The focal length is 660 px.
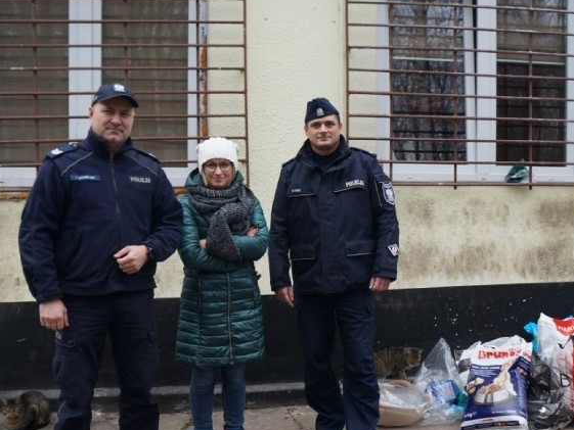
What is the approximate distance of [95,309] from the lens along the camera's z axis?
3.02m

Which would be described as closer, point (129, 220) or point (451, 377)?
point (129, 220)

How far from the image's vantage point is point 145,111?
4.66 meters

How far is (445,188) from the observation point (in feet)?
15.3

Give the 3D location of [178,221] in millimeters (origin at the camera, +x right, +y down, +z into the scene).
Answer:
(-536, 32, 3284)

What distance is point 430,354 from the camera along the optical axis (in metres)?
4.62

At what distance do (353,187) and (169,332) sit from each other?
1.77 m

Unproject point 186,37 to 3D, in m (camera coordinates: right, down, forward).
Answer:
(-0.70, -1.24, 4.67)

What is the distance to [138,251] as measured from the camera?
3.03m

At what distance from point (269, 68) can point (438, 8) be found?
141cm

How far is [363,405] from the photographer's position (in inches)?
138

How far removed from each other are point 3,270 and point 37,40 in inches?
61.7

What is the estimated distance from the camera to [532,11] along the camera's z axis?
16.0ft

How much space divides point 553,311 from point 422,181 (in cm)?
142

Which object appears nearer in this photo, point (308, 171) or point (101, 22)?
point (308, 171)

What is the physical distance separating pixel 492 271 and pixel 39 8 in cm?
368

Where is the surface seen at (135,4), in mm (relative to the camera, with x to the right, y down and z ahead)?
(-1049, -1462, 4688)

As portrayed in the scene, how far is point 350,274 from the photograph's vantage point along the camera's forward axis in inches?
135

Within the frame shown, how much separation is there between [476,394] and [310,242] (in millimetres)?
1446

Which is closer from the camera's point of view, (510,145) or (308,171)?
(308,171)

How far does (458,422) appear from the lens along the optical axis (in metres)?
4.08
